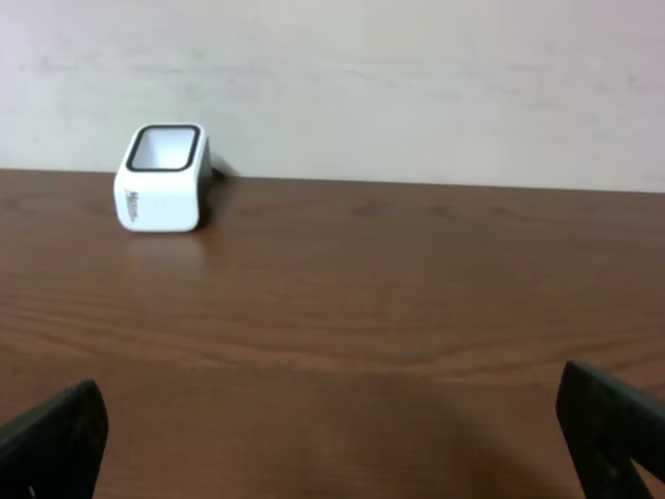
Which way is the scanner from the gripper, left or right?
A) left
B) right
A)
What distance separates the scanner from the camera?
A) 46.0 centimeters
B) 75.3 centimeters
A)
